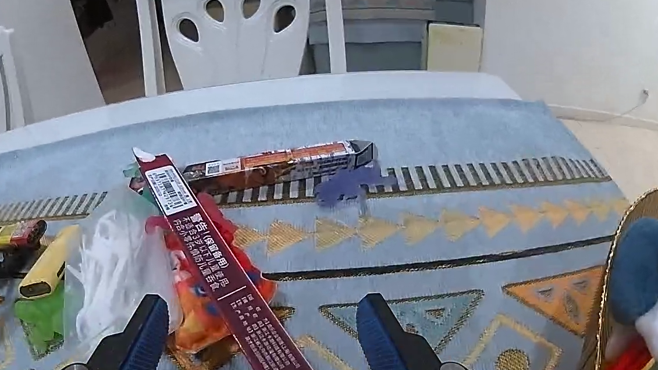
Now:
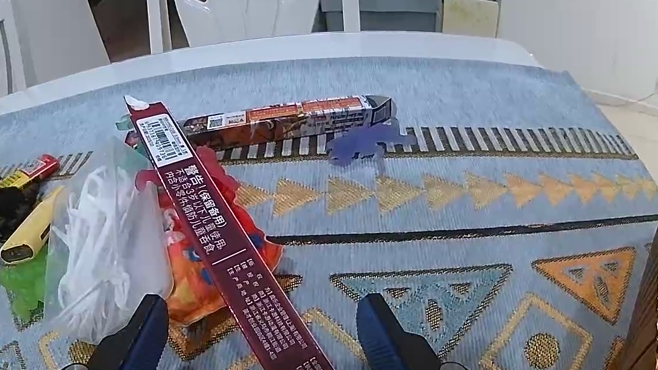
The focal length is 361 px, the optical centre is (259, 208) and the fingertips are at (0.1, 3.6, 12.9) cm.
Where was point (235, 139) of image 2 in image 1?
[231, 184]
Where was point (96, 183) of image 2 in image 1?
[108, 227]
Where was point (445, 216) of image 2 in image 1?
[422, 248]
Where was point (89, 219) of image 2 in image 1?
[103, 259]
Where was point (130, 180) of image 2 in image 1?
[139, 224]
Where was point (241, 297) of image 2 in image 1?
[242, 326]
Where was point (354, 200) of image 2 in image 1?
[340, 238]
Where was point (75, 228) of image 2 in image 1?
[89, 268]
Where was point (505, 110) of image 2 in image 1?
[481, 145]
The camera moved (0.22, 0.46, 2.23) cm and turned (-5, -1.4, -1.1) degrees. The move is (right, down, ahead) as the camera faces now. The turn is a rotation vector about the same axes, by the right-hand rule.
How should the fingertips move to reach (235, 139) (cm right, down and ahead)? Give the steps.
Same point in image 1: (231, 184)
Lens distortion: small
Without the rotation = (231, 184) rotated by (5, 1.4, 1.1) degrees = (240, 152)
Disparity in y = 152 − 139 = 13 px
Pixels from centre = 152 − 208 = -56 px
Depth = (focal length × move down − pixels from centre × move ahead) / disparity = (361 × 0.46 − (-56) × 2.23) / 13 = (166.06 − (-124.88)) / 13 = 290.94 / 13 = 22.4 cm
Right of the camera = (x − centre x) × depth / focal length = (235 − 259) × 22.4 / 361 = -1.5 cm
Down from the camera = (y − centre y) × depth / focal length = (139 − 208) × 22.4 / 361 = -4.3 cm
Offset = (right, down, depth) − fingertips = (-1.5, -4.3, 22.4) − (0.1, 3.6, 12.9) = (-1.6, -7.9, 9.5) cm
Is that point where the fingertips would close? no
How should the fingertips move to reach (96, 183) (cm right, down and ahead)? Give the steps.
Same point in image 1: (108, 227)
Lens distortion: small
Without the rotation = (108, 227) rotated by (5, 1.4, 1.1) degrees = (118, 193)
Disparity in x = 118 − 96 = 22 px
Pixels from centre = 118 − 259 = -141 px
Depth = (focal length × move right − pixels from centre × move ahead) / disparity = (361 × 0.22 − (-141) × 2.23) / 22 = (79.42 − (-314.43)) / 22 = 393.85 / 22 = 17.9 cm
Right of the camera ≈ -8.7 cm
Down from the camera ≈ -1.3 cm
Offset = (right, down, depth) − fingertips = (-8.7, -1.3, 17.9) − (0.1, 3.6, 12.9) = (-8.8, -4.9, 5.0) cm
Is that point where the fingertips would close? no
